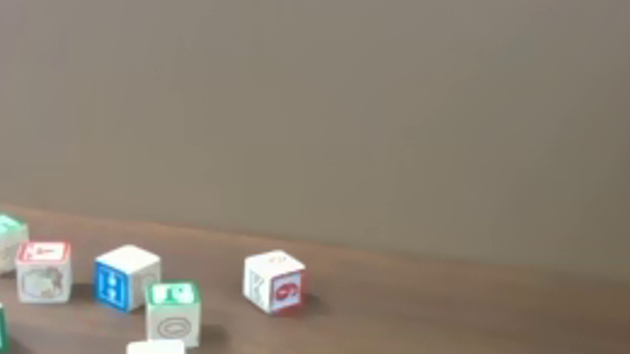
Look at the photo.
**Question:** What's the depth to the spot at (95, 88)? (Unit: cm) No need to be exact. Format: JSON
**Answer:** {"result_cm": 61}

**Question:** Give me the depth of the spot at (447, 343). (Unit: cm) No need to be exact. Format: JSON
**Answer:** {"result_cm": 49}

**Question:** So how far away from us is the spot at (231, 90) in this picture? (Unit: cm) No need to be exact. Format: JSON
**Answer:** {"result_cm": 60}

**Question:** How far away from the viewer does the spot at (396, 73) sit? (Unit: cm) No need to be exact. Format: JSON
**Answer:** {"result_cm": 58}

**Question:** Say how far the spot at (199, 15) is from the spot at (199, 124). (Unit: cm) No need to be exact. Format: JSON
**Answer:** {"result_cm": 8}

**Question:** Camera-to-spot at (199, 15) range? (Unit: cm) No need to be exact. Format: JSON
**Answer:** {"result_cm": 59}

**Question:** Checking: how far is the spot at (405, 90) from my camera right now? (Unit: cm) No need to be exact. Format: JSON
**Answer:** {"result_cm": 58}

